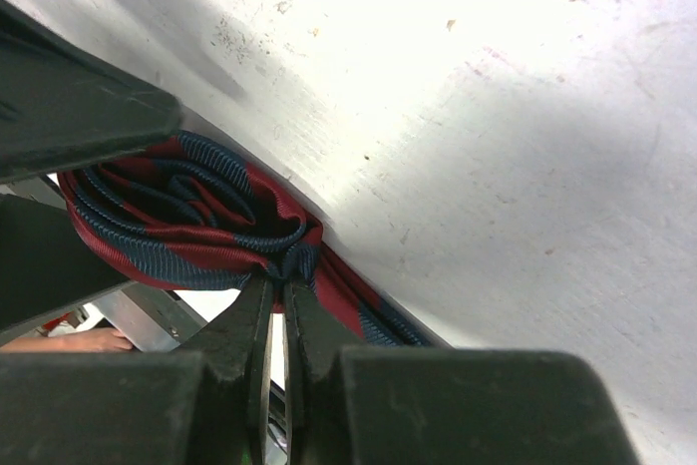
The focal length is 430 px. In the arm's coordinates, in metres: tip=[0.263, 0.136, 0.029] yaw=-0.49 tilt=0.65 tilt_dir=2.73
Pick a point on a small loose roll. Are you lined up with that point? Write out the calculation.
Small loose roll: at (185, 215)
Where the gripper would land if lowered vertically: (302, 249)
Error right in the image ≈ -0.034 m
Error up in the image ≈ 0.016 m
Image right, in the arm's axes = (cos(yaw), sin(yaw)) = (cos(-0.49), sin(-0.49)) = (0.882, -0.471)
Image up, in the arm's axes = (-sin(yaw), cos(yaw)) = (0.471, 0.882)
Move = error right × image right + error up × image up = -0.034 × (0.882, -0.471) + 0.016 × (0.471, 0.882) = (-0.022, 0.030) m
New position = tip + move = (0.263, 0.136) + (-0.022, 0.030) = (0.241, 0.166) m
Distance to move = √((-0.022)² + 0.030²) = 0.037 m
Lined up (within 0.02 m)? 0.037 ≥ 0.02, so no
